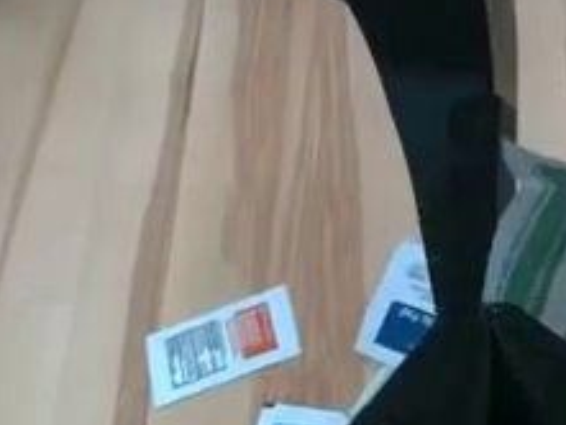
From where the picture was taken, the spot at pixel column 83, row 295 is about 38.3 cm away.
The real-world distance between the spot at pixel column 83, row 295 and the spot at pixel column 49, row 131 is approximately 9.3 cm.
The spot at pixel column 564, row 216 sits 11.2 cm from the camera.
The spot at pixel column 464, row 326 lies at roughly 9.5 cm from the camera.
